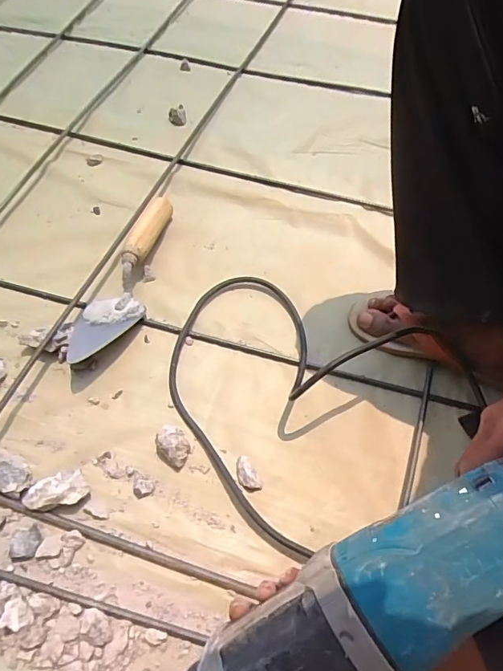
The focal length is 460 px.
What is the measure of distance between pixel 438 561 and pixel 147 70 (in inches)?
31.11

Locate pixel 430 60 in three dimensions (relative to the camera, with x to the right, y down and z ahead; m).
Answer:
(0.141, -0.217, 0.360)

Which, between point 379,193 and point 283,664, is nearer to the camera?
point 283,664

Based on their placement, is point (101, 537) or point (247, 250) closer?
point (101, 537)

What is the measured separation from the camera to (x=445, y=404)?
0.524 meters

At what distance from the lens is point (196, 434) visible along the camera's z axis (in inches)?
19.73

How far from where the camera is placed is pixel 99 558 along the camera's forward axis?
44.0cm

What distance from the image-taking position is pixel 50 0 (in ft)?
2.465

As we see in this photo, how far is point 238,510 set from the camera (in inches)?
18.36

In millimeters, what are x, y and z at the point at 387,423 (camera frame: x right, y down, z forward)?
(154, 100, 517)

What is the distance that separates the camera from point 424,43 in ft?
1.156

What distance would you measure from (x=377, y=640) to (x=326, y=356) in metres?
0.337

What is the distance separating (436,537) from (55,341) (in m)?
0.429

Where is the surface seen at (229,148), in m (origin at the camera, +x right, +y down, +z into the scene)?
(-0.033, -0.283, 0.692)

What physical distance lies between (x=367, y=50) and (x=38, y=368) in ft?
2.430

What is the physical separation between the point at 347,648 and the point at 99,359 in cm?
39.1

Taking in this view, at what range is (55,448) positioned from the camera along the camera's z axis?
48.6cm

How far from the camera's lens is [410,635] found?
0.249 m

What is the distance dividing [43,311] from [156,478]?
25.0 centimetres

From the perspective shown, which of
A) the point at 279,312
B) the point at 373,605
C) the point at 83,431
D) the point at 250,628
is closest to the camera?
the point at 373,605

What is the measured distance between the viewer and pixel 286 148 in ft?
2.327

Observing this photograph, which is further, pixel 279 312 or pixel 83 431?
pixel 279 312

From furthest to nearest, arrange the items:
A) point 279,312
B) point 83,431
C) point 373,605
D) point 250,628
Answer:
point 279,312 → point 83,431 → point 250,628 → point 373,605
